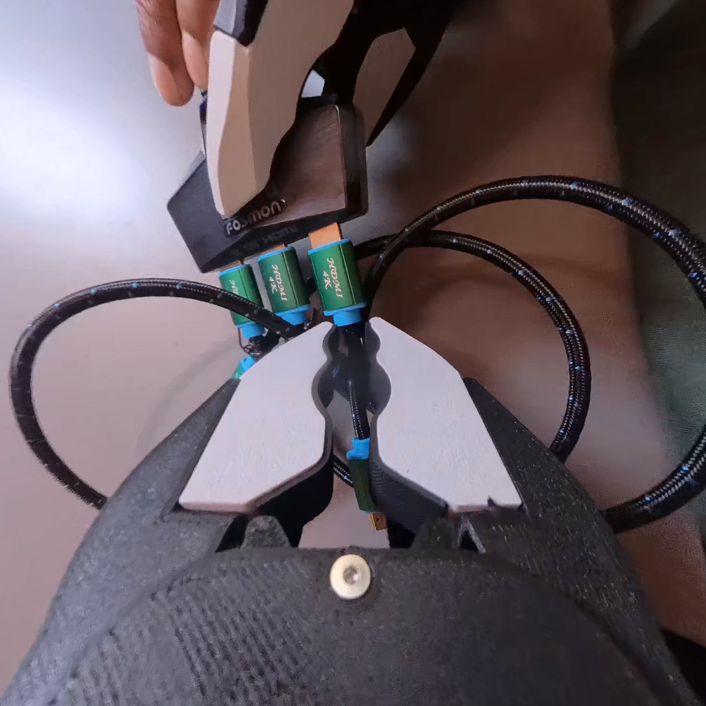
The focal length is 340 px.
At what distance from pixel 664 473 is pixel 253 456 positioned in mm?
201

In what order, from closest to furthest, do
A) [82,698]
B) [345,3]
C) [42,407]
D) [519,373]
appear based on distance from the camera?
[82,698], [345,3], [519,373], [42,407]

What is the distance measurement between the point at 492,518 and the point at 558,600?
0.050 feet

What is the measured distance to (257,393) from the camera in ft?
0.295

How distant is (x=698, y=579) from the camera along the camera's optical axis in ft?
0.531

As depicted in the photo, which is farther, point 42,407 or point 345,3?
point 42,407

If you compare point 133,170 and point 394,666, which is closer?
point 394,666

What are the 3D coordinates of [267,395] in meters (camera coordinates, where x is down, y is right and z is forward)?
(0.011, -0.023, 0.089)

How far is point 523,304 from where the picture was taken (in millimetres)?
176

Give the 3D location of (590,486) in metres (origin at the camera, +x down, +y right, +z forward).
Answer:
(0.067, 0.119, 0.169)

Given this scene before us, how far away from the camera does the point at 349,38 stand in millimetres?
121

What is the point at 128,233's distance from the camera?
0.647 feet

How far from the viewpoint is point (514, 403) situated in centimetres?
17.4

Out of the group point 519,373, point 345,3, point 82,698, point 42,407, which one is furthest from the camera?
point 42,407

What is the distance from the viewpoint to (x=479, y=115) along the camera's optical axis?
7.15 inches

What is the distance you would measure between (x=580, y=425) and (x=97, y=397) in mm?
241

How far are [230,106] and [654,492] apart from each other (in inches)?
6.71

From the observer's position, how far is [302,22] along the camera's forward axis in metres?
0.097

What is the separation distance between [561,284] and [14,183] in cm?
32.5

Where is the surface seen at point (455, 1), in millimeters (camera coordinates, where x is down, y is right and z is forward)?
(-141, 41, 133)

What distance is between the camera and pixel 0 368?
20.1 cm

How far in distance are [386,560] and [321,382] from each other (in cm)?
5.4
